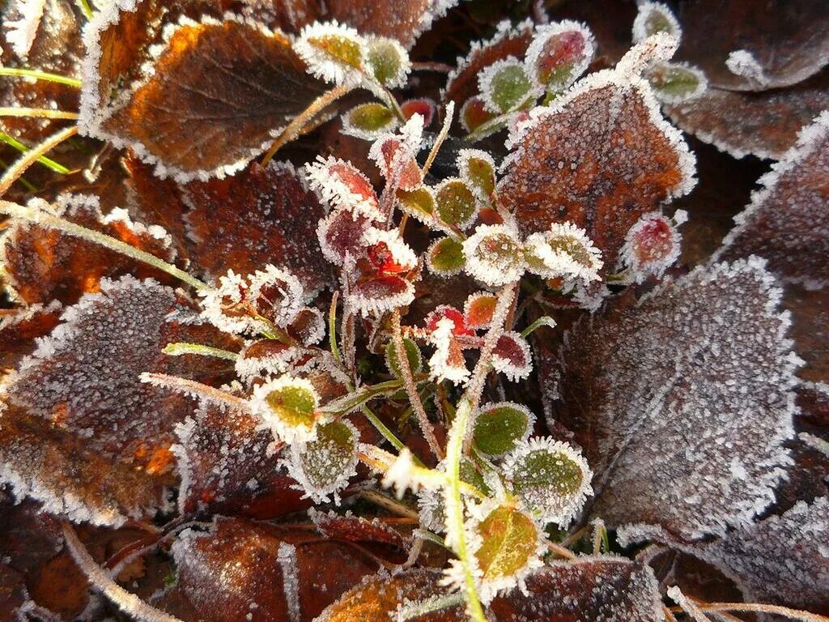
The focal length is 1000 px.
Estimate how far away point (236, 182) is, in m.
0.179
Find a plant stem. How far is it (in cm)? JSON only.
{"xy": [411, 385], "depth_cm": 16.2}
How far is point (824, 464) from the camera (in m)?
0.169
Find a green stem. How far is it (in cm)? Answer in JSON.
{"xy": [197, 350], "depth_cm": 16.5}
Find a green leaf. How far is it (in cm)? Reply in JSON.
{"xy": [501, 428], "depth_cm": 16.8}
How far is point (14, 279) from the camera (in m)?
0.170
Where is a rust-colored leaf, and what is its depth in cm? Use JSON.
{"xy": [191, 90], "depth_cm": 17.1}
